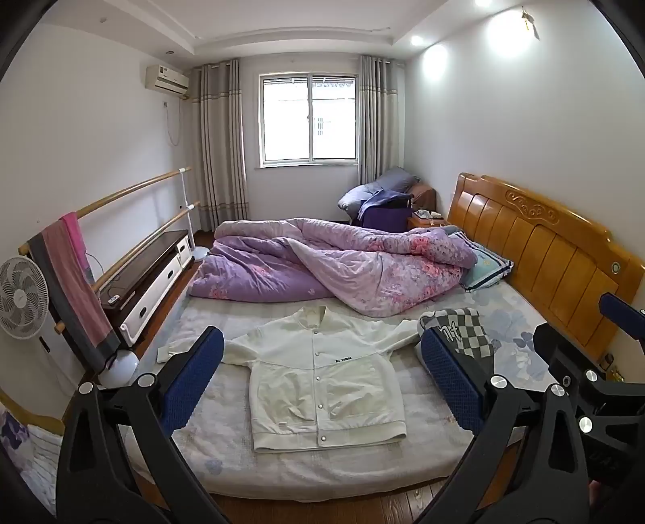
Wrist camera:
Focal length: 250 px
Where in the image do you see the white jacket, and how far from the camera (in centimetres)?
(319, 383), 81 centimeters

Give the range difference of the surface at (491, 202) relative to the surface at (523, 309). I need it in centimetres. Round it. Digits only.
46

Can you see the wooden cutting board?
No.

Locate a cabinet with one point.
(154, 282)

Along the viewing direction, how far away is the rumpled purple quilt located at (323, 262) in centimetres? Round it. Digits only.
130

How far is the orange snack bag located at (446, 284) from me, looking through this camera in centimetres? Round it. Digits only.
Orange snack bag not visible.

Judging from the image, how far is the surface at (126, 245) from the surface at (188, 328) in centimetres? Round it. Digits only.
151

